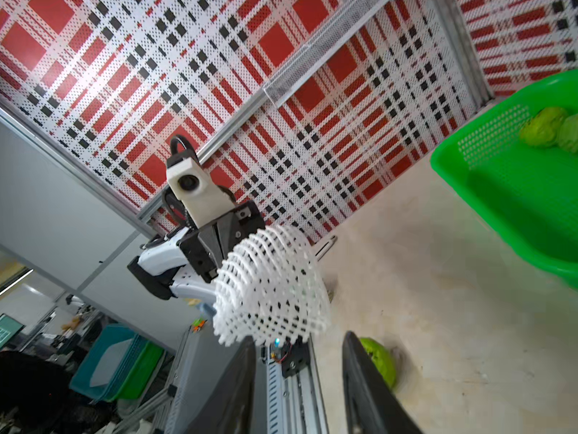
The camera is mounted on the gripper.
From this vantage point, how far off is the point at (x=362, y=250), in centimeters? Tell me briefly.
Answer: The camera is separated from the point at (x=362, y=250) by 61.9 centimeters.
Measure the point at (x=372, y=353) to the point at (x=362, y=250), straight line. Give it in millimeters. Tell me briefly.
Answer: Between the point at (x=372, y=353) and the point at (x=362, y=250), the distance is 286 millimeters.
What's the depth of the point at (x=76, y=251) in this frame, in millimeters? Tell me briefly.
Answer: The distance between the lens and the point at (x=76, y=251) is 847 millimeters.
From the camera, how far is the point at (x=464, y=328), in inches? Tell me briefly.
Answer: The point at (x=464, y=328) has a depth from the camera of 14.2 inches.
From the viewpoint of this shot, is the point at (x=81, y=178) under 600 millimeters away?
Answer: no
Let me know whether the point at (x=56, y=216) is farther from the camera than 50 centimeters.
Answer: yes
